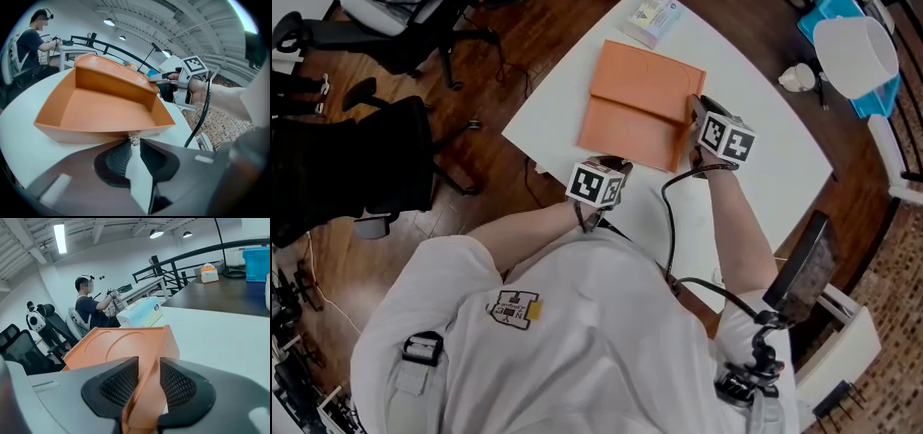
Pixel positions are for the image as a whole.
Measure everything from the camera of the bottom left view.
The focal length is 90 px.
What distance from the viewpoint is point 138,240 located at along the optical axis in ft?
10.855

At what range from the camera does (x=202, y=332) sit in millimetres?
191

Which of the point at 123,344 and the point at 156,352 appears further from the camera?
the point at 123,344

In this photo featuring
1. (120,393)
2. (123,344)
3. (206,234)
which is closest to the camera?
(120,393)

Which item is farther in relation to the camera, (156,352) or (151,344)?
(151,344)

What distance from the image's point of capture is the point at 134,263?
350.8 cm

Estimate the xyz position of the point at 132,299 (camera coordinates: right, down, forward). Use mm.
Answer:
(-37, -354, 1202)

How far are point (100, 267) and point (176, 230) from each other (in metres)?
4.968

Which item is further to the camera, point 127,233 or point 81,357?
point 127,233

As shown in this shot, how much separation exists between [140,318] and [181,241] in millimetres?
6278

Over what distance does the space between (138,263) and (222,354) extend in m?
4.450

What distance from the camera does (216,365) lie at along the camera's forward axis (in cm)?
12.2

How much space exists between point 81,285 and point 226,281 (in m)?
1.397

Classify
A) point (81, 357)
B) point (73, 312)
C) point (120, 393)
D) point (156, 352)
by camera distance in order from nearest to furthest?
point (120, 393) → point (156, 352) → point (81, 357) → point (73, 312)

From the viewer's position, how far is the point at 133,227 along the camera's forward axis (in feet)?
9.439

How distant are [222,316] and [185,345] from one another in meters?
0.137

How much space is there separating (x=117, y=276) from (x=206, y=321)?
3872 millimetres

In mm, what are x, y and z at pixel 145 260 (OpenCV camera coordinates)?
(390, -2980, 3637)

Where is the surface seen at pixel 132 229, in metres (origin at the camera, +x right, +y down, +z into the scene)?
(-0.278, -4.450, 3.050)

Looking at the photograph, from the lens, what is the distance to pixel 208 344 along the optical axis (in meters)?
0.159

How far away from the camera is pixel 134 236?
125.78 inches

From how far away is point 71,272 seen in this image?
109.03 inches

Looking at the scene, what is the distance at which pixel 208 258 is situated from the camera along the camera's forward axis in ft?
8.324
